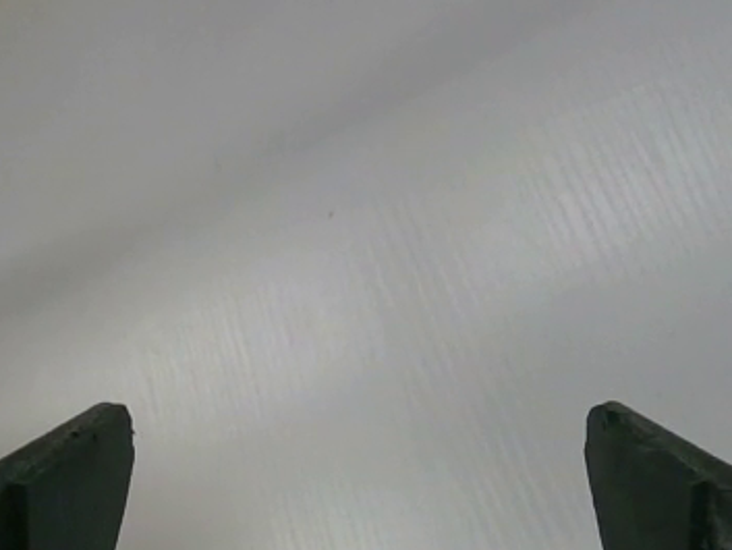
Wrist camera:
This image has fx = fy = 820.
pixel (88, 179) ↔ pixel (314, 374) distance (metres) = 0.15
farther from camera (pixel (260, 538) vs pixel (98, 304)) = pixel (98, 304)
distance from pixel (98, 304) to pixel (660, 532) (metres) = 0.30
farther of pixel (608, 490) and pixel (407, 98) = pixel (407, 98)
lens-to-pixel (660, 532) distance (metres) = 0.11
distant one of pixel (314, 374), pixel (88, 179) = pixel (88, 179)
